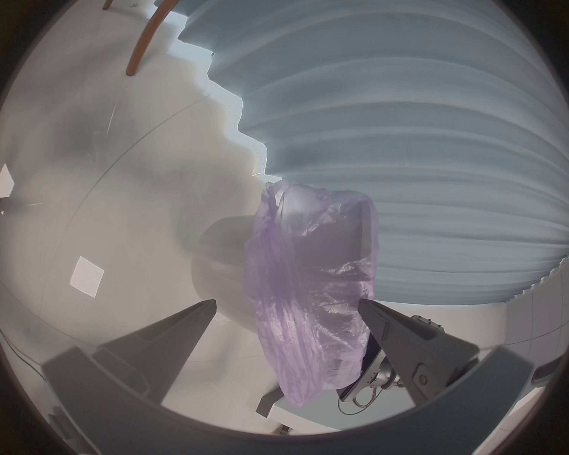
- Need the farther of pixel (401,276) and pixel (209,224) from the camera. Tell me briefly.
- From the camera's viewpoint, the farther of pixel (401,276) and pixel (209,224) is pixel (401,276).
- So how far away from us is pixel (418,188) in this picture? (in millimeters) Tell me briefly.
- From the lens, pixel (418,188) is about 443 millimetres away.
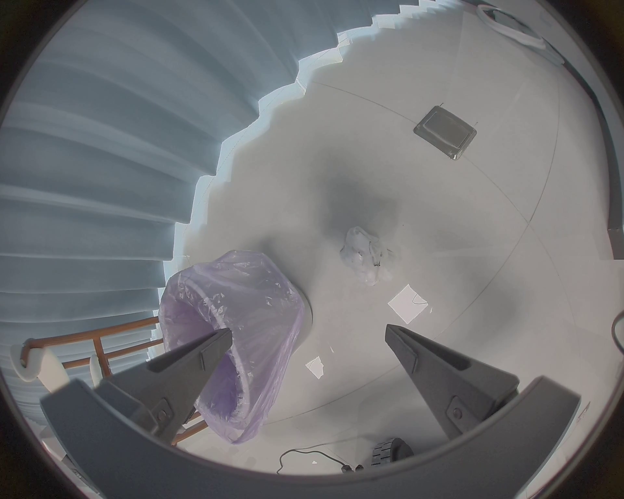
- Need the farther of pixel (320,118) and pixel (424,242) from the camera. Tell me briefly.
- From the camera's viewpoint, the farther of pixel (320,118) and pixel (424,242) is pixel (320,118).
- So how far away from us is pixel (316,273) in this picture? (in millimeters) Tell me briefly.
- From the lens, pixel (316,273) is about 372 millimetres away.
